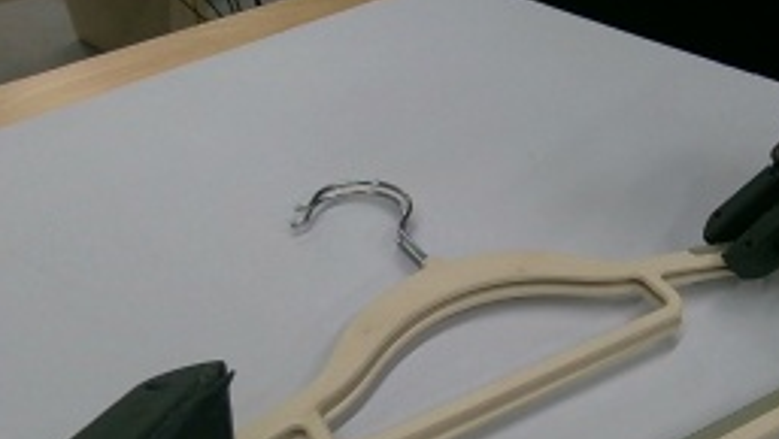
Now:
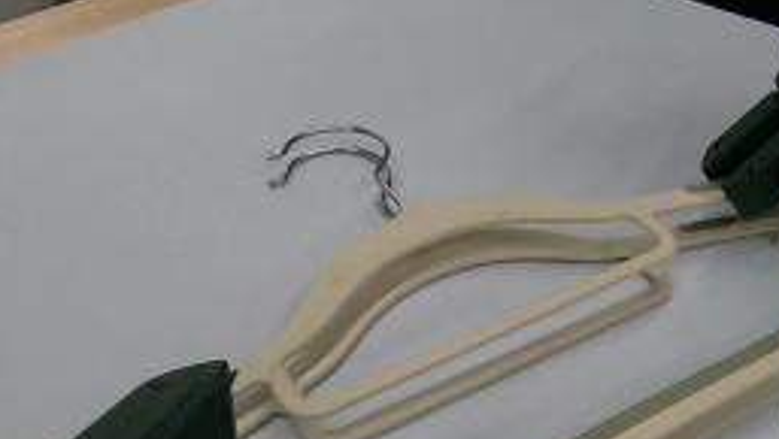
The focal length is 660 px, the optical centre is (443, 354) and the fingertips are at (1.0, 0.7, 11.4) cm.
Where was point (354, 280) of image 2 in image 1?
[382, 331]
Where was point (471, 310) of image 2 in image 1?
[491, 356]
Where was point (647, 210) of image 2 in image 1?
[655, 270]
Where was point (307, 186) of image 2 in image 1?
[330, 232]
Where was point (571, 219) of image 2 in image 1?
[584, 277]
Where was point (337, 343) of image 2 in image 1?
[365, 386]
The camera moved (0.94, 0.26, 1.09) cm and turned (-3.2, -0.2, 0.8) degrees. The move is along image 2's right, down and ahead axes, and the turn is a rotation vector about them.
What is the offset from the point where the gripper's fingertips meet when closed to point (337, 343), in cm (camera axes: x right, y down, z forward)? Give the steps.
In image 1: (365, 386)
Lens distortion: small
Corrected for the turn = (365, 386) rotated by (3.2, 0.2, -0.8) degrees = (368, 350)
Disparity in x = 368 - 337 = 31 px
Pixels from centre = 368 - 443 = -75 px
Depth = (focal length · move right - pixels from centre · move ahead) / disparity = (660 · 0.94 - (-75) · 1.09) / 31 = (620.4 - (-81.75)) / 31 = 702.15 / 31 = 22.6 cm
Right of the camera = (x - centre x) · depth / focal length = (337 - 443) · 22.6 / 660 = -3.6 cm
Down from the camera = (y - centre y) · depth / focal length = (343 - 354) · 22.6 / 660 = -0.4 cm
Offset = (right, down, depth) - fingertips = (-3.6, -0.4, 22.6) - (1.0, 0.7, 11.4) = (-4.6, -1.1, 11.2) cm
Would closing now pinch that exact spot? no
